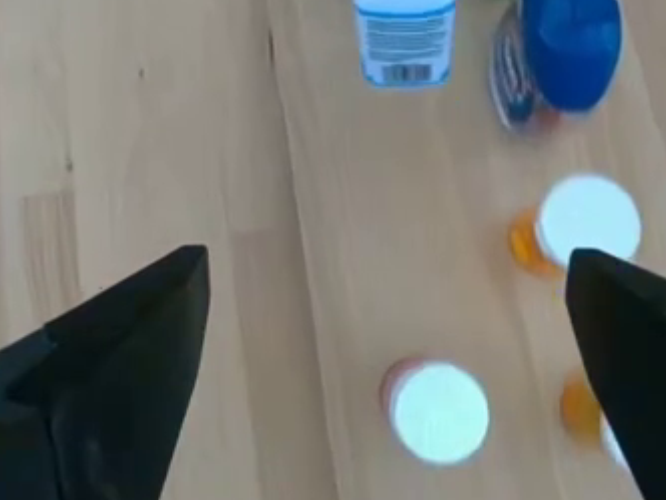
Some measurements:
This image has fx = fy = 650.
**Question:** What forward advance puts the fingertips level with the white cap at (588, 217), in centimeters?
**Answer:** 17.2 cm

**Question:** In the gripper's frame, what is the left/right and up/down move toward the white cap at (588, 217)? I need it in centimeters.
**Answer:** right 10.9 cm / down 6.9 cm

